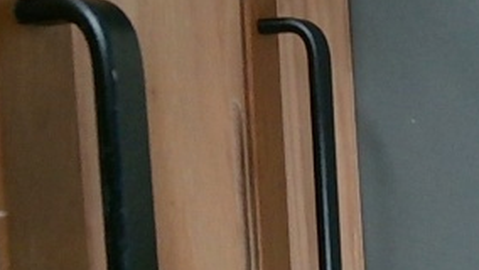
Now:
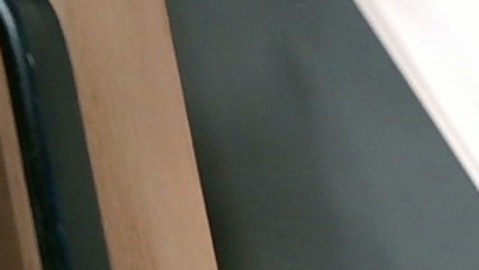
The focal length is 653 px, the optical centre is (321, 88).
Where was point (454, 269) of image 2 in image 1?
out of view
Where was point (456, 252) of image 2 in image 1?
out of view
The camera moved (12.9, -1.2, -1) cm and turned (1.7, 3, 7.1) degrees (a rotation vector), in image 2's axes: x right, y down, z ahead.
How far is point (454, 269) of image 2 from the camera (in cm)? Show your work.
Same point in image 1: out of view, so can't triangulate
Depth by eye ~ 37.4 cm
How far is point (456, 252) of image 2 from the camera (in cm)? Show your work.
Same point in image 1: out of view, so can't triangulate
Depth by eye ~ 37.3 cm
